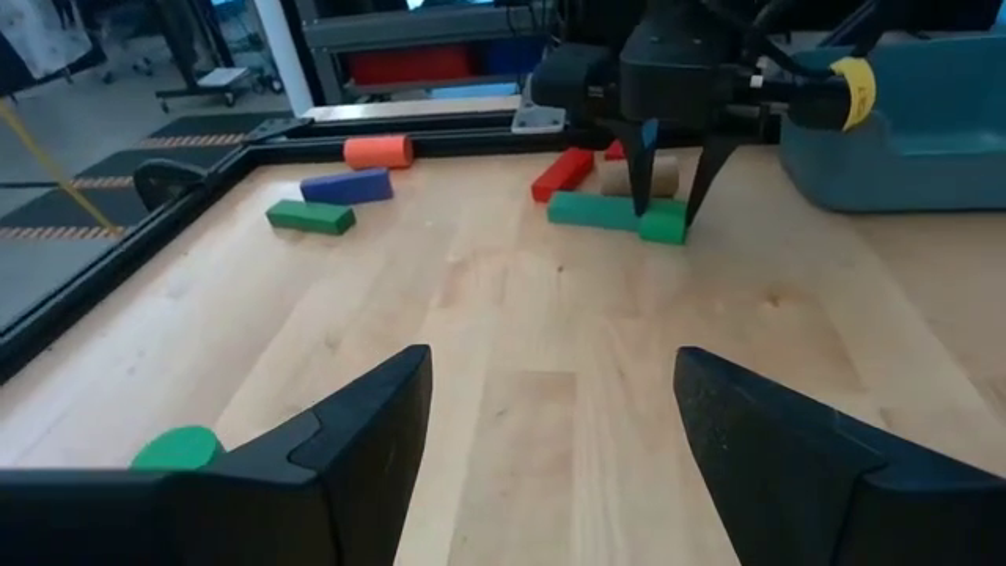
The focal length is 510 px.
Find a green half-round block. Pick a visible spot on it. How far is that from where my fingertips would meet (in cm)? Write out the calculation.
Where the fingertips would meet: at (554, 377), depth ≈ 11.0 cm
Green half-round block: at (186, 447), depth ≈ 18.3 cm
Ahead = object depth − fingertip depth = 18.3 − 11.0 = 7.3 cm
Right of the fingertips ≈ -12.6 cm
Down from the fingertips ≈ 3.9 cm
Straight-line distance = √(ahead² + right² + down²) = √(7.3² + (-12.6)² + 3.9²) = 15.1 cm
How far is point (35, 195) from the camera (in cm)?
271.5
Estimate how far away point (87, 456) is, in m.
0.259
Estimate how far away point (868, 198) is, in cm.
35.0
